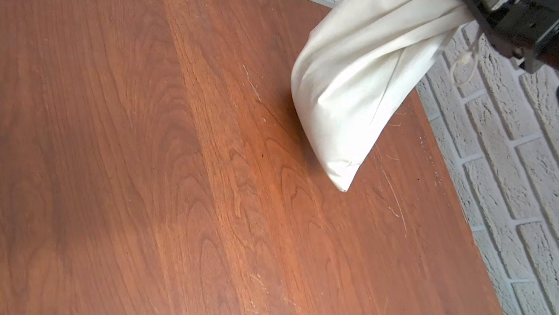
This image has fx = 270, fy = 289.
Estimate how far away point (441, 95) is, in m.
0.630
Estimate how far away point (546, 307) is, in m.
0.532
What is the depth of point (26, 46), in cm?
23.7
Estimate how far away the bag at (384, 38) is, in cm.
27.2
